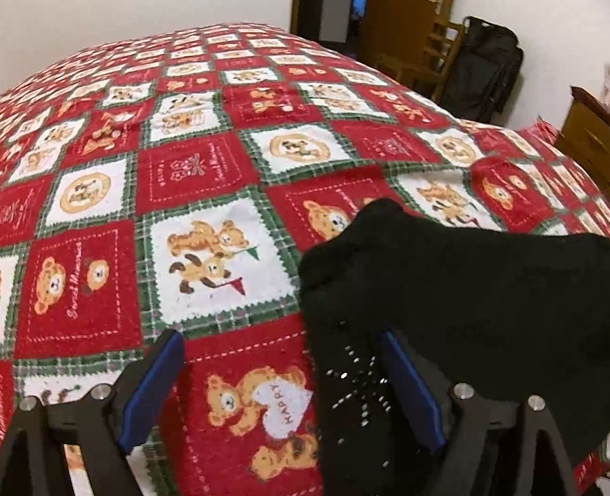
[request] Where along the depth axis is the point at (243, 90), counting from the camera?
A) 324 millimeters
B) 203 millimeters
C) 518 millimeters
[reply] A) 324 millimeters
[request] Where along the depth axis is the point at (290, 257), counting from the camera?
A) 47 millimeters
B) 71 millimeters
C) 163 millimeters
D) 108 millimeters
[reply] C) 163 millimeters
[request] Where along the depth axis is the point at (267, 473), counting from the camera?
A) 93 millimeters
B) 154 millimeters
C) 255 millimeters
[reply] A) 93 millimeters
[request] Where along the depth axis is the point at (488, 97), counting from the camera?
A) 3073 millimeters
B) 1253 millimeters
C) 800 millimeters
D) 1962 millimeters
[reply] B) 1253 millimeters
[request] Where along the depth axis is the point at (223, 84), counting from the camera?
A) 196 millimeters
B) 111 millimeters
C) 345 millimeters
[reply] C) 345 millimeters
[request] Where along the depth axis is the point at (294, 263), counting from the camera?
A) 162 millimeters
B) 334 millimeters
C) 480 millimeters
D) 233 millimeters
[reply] A) 162 millimeters
